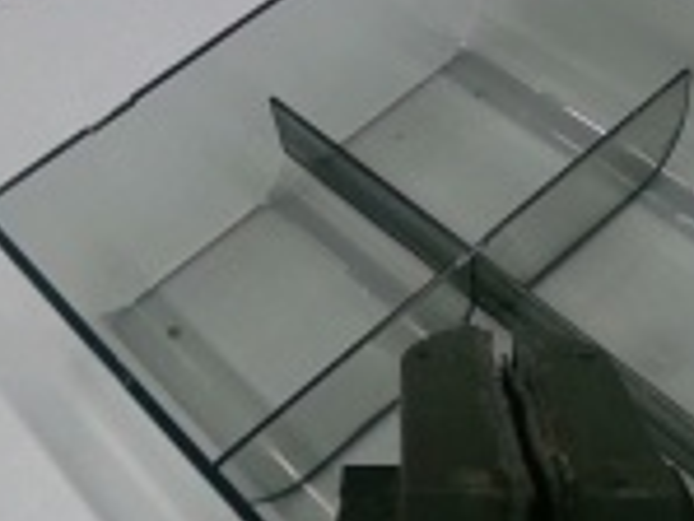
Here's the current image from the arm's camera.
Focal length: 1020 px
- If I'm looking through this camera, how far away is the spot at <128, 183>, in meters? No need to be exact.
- Estimated at 0.20 meters.
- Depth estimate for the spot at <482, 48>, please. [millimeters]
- I'd say 238 millimeters.
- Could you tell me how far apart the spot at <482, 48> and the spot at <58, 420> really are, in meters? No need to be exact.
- My estimate is 0.13 meters.
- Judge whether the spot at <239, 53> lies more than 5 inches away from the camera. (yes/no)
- Yes
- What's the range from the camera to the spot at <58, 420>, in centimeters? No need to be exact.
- Maybe 20 centimeters.
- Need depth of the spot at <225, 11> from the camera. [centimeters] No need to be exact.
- 27 centimeters from the camera.
